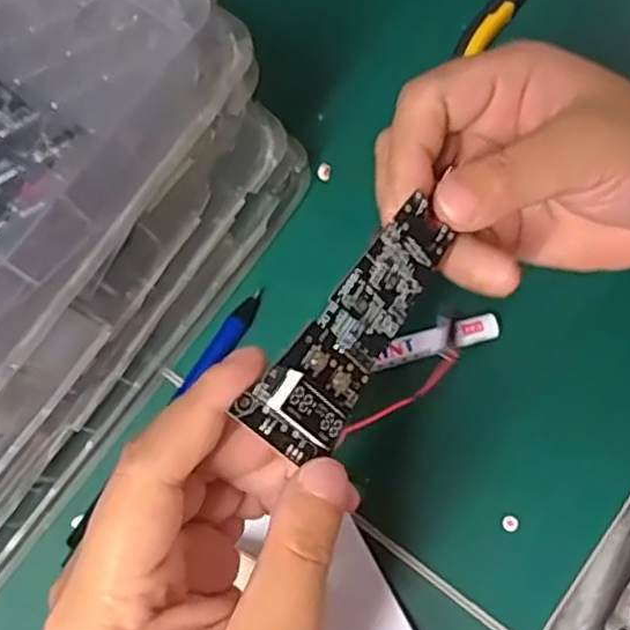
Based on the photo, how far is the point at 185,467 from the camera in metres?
0.172

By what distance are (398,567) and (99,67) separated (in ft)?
0.725

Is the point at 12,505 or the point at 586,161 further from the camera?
the point at 12,505

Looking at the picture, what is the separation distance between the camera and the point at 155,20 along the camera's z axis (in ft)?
0.802

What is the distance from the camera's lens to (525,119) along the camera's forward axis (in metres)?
0.227

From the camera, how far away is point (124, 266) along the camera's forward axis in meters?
0.270

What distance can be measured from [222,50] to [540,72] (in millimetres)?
102

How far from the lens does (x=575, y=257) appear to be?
0.843ft

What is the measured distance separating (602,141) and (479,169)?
0.036 m

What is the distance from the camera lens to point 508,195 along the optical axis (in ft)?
0.692

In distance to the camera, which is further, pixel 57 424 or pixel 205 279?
pixel 205 279

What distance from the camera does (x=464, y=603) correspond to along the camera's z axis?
0.296 m

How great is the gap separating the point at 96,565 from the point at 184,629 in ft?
0.086

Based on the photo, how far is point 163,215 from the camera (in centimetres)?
26.9

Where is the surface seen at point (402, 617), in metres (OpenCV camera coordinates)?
(0.036, 0.124, 0.295)

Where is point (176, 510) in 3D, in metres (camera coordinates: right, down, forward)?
(-0.032, 0.046, 0.171)

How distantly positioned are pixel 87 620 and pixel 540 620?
0.201 metres

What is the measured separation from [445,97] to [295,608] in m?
0.149

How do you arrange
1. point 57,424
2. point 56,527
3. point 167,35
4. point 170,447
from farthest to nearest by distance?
point 56,527 > point 57,424 > point 167,35 > point 170,447

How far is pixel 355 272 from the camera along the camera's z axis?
7.76 inches

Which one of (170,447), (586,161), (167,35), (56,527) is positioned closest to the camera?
(170,447)

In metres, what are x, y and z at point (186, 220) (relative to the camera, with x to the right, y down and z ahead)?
(-0.048, -0.035, 0.278)

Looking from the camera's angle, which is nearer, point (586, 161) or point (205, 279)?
point (586, 161)
